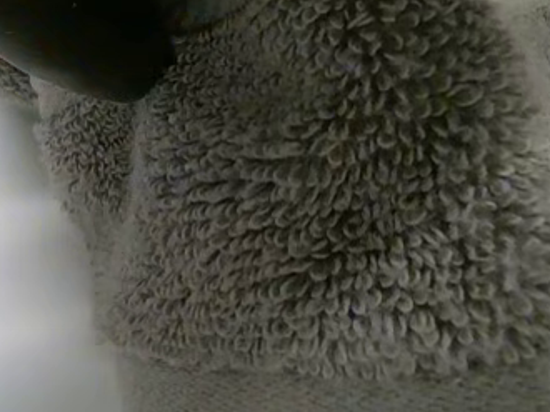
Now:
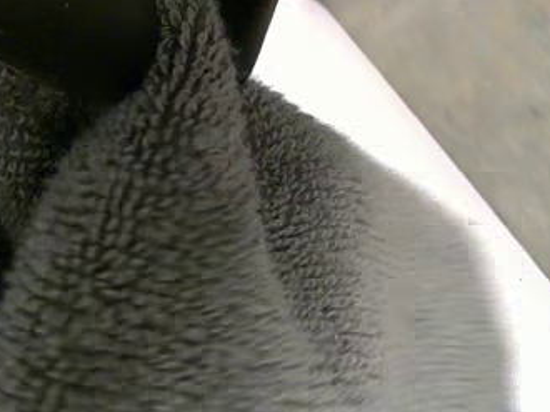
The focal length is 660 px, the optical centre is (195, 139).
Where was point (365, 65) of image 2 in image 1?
out of view
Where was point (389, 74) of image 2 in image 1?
out of view
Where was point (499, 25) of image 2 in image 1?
out of view
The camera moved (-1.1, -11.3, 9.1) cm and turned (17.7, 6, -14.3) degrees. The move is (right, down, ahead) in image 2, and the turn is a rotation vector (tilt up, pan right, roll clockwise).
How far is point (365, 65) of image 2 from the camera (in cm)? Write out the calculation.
Match in image 1: out of view, so can't triangulate
Depth ≈ 83.4 cm
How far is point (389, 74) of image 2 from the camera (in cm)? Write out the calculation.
Match in image 1: out of view, so can't triangulate
Depth ≈ 83.6 cm
